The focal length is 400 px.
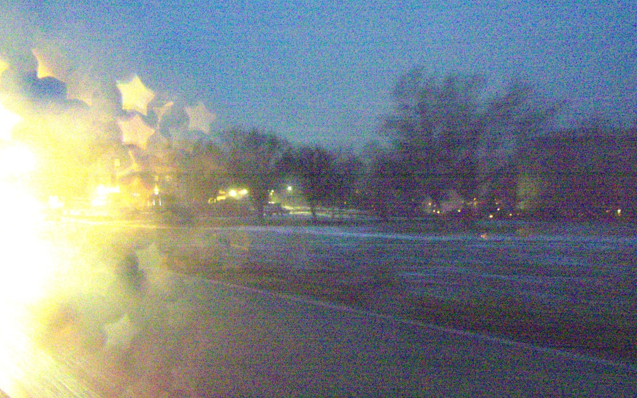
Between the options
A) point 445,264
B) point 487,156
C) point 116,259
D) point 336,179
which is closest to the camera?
point 445,264

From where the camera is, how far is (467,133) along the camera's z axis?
1936cm

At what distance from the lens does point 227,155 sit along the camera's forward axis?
36.6m

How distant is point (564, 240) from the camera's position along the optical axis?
13856 millimetres

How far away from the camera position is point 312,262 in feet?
32.6

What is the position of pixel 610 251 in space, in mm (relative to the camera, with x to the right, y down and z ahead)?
(8009, 1391, 10973)

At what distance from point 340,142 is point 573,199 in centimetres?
4846

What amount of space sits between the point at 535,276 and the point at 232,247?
928cm

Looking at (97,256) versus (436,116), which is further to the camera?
(436,116)

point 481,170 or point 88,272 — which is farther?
point 481,170

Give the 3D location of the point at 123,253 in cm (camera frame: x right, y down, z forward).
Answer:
(-611, 167, 1254)

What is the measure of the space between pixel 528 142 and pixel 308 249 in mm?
15768

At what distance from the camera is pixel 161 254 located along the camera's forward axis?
1240cm

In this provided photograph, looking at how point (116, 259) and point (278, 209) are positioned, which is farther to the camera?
point (278, 209)

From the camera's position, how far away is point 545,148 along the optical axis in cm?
2157

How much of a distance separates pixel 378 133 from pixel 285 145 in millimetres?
19421

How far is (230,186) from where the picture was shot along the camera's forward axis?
36608 millimetres

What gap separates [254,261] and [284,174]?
24.0m

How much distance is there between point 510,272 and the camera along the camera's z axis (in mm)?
7763

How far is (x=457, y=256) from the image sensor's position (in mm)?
10365

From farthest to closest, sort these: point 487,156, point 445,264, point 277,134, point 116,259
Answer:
point 277,134 → point 487,156 → point 116,259 → point 445,264

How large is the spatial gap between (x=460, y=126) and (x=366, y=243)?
13143 millimetres

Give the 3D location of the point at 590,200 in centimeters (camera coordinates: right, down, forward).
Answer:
(4133, 23, 6079)
